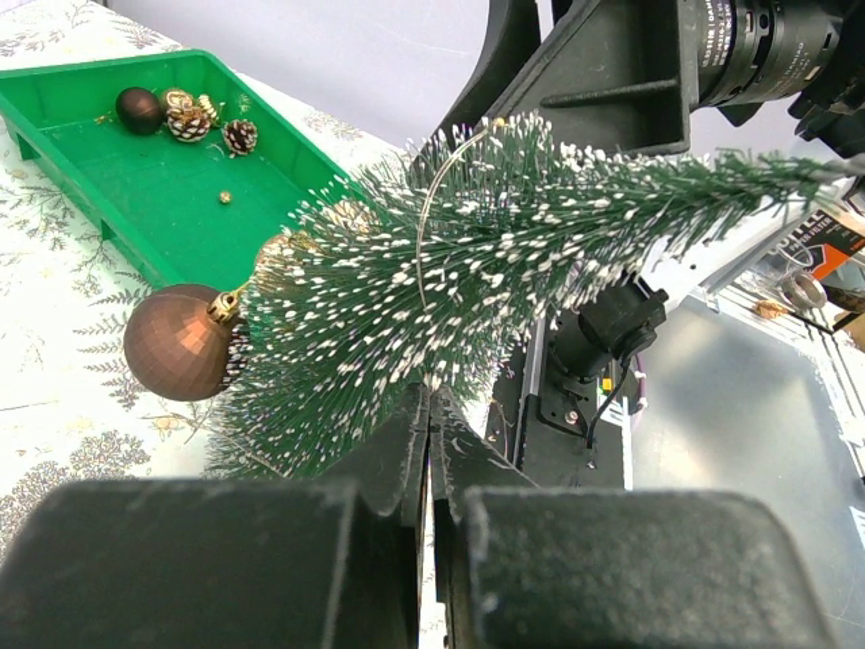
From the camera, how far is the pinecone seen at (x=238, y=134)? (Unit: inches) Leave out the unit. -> 24.3
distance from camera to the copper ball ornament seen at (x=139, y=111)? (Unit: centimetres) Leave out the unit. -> 57.1
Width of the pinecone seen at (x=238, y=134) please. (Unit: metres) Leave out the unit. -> 0.040
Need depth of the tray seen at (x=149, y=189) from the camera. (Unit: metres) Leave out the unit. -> 0.551
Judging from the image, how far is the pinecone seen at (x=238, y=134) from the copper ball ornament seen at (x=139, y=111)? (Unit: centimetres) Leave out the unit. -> 10.3
